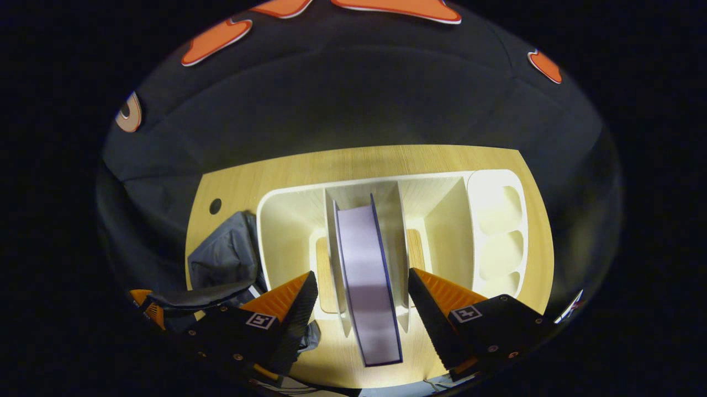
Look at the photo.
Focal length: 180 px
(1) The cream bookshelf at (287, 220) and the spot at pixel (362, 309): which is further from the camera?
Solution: The cream bookshelf at (287, 220), by depth.
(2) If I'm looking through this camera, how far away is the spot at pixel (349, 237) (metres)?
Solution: Approximately 0.111 metres.
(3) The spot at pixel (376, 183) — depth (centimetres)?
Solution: Around 18.4 centimetres.
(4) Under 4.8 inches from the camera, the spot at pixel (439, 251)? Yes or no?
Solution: no
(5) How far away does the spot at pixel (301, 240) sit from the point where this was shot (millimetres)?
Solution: Its depth is about 308 millimetres.
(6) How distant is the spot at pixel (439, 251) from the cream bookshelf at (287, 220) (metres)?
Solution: It comes to 0.260 metres.
